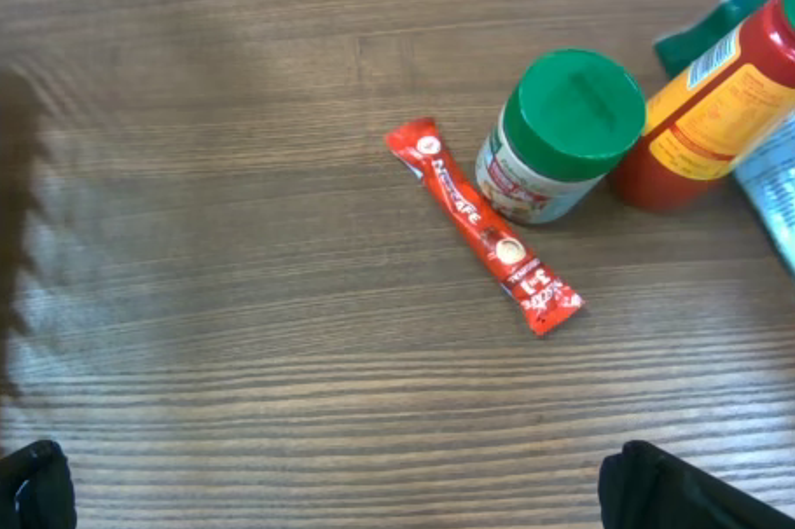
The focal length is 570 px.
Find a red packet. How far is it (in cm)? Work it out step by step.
Position in the image: (547, 301)
Edge pixels: (402, 128), (562, 319)
Size in the image = √((562 − 402)² + (319 − 128)²) = 249 px
Physical size ≈ 15.3 cm
Distance = focal length × physical size / size in the image = 570 × 15.3 / 249 = 35.0 cm
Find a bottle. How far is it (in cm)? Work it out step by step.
Position in the image: (792, 48)
Edge pixels: (727, 37), (792, 112)
Size in the image = √((792 − 727)² + (112 − 37)²) = 99 px
Physical size ≈ 4.6 cm
Distance = focal length × physical size / size in the image = 570 × 4.6 / 99 = 26.5 cm
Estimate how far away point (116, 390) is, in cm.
31.3
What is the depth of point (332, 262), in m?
0.340
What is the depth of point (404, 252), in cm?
34.4
